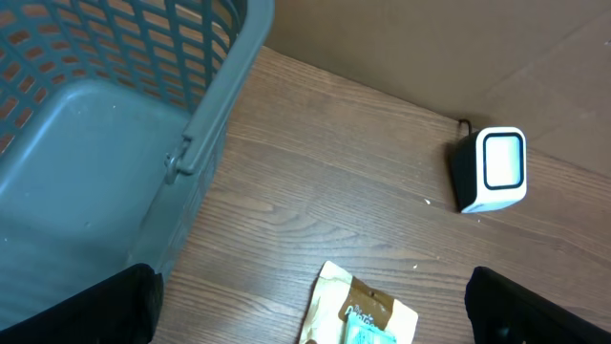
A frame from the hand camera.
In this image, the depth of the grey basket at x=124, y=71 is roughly 15.3 inches.
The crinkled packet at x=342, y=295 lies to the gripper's right.
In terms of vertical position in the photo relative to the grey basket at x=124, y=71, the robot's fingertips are further down.
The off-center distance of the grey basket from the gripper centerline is 9.1 inches to the left.
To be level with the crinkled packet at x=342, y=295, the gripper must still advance 9.1 inches.
